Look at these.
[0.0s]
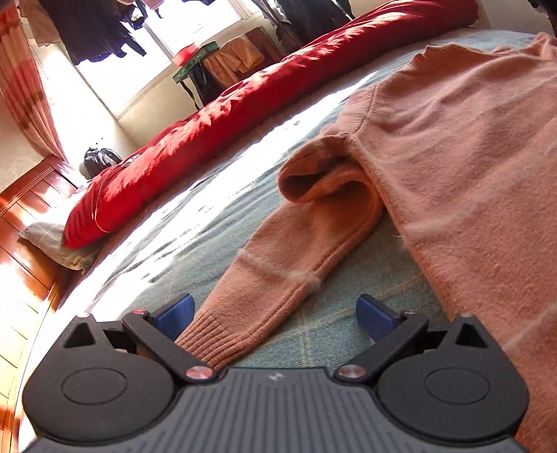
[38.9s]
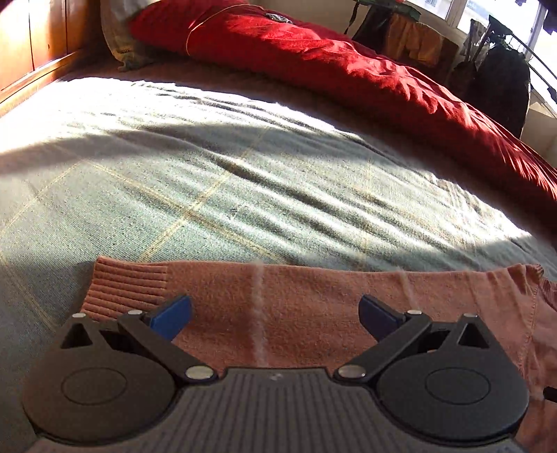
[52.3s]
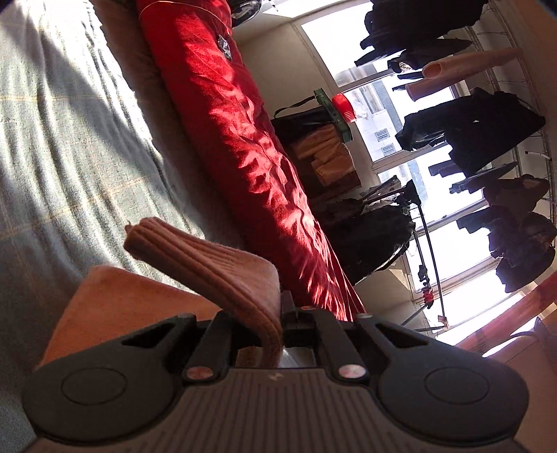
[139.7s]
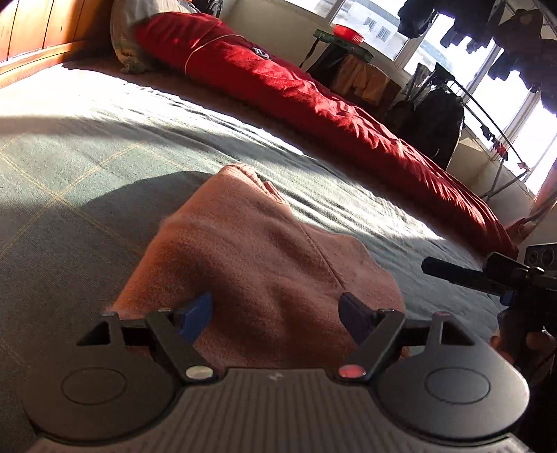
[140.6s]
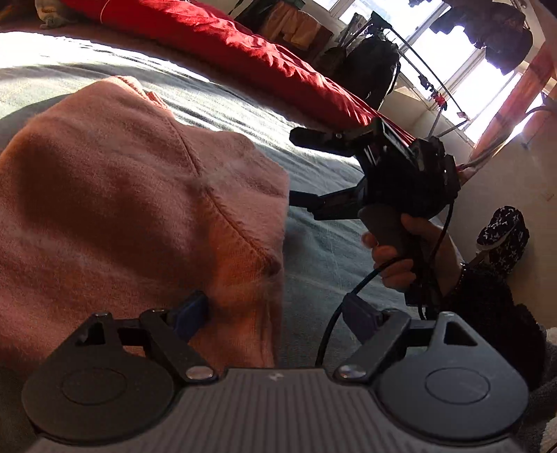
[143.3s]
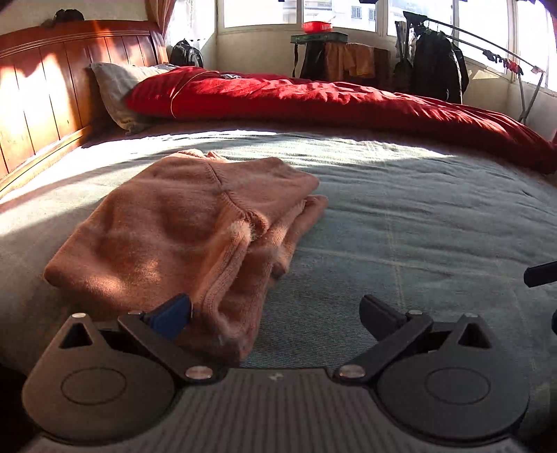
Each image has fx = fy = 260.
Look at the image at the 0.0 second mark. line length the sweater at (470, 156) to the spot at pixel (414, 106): 14 cm
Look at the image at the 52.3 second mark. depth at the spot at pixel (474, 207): 203 cm
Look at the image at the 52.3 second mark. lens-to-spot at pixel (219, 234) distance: 50 cm
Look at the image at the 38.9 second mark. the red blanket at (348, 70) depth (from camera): 43 cm
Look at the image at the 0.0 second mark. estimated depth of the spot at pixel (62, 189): 101 cm
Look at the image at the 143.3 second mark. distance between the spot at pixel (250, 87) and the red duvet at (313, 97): 22 cm
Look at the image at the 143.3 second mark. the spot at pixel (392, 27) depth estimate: 165 cm
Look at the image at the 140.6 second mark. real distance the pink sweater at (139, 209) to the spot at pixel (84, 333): 9 cm
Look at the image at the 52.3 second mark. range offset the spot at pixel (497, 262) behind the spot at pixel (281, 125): 65 cm
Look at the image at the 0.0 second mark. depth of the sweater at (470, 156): 16 cm
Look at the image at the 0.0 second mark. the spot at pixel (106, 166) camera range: 140 cm
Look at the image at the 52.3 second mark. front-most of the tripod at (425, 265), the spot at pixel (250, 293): The spot at pixel (250, 293)
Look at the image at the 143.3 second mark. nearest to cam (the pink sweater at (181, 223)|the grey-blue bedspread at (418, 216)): The pink sweater
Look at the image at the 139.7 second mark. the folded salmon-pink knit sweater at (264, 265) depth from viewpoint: 20 cm
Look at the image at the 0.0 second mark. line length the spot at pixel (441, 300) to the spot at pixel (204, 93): 184 cm
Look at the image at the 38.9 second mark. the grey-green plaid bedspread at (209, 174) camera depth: 26 cm
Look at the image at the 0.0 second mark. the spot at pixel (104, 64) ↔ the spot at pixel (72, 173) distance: 146 cm
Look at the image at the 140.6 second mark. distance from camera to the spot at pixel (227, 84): 54 cm
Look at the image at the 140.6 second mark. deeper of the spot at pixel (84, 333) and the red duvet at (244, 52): The red duvet at (244, 52)
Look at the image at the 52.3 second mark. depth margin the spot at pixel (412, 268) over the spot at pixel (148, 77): 197 cm
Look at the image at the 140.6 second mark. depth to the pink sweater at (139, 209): 14 cm
